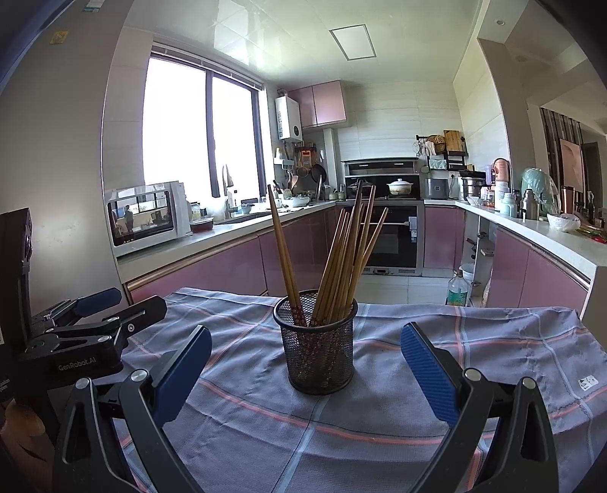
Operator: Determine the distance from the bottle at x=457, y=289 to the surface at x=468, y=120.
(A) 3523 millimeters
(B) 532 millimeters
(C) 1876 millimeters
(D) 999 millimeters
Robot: (C)
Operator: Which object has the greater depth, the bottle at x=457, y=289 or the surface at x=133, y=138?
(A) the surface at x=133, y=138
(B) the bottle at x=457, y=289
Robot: (B)
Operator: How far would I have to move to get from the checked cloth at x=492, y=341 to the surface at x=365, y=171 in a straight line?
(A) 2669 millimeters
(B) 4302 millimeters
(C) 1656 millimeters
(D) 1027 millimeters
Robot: (A)
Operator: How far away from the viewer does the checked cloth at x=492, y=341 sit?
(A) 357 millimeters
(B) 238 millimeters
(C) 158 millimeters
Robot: (B)
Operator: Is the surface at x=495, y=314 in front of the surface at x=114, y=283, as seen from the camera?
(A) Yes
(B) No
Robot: (A)
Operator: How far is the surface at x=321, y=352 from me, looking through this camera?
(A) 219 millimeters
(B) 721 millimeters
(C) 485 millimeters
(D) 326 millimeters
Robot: (A)
